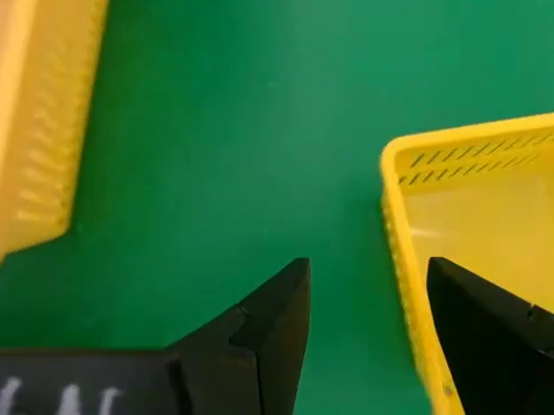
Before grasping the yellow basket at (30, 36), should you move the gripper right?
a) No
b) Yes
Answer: a)
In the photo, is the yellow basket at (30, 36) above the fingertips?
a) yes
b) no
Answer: a)
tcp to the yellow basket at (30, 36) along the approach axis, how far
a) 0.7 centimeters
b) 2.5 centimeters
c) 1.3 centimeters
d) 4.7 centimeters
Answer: b)
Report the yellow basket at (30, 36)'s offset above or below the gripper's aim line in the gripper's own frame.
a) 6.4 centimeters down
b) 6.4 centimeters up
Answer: b)
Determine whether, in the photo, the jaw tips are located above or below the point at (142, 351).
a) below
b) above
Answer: b)
